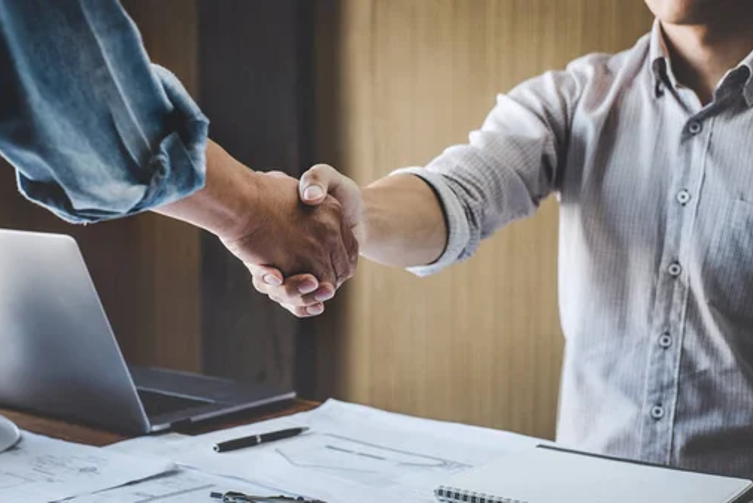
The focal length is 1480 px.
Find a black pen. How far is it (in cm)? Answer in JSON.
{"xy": [257, 439], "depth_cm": 158.9}
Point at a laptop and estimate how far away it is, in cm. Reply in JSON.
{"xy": [57, 335], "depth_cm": 165.2}
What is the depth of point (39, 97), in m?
1.148
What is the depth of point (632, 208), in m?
1.872
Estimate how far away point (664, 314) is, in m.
1.832
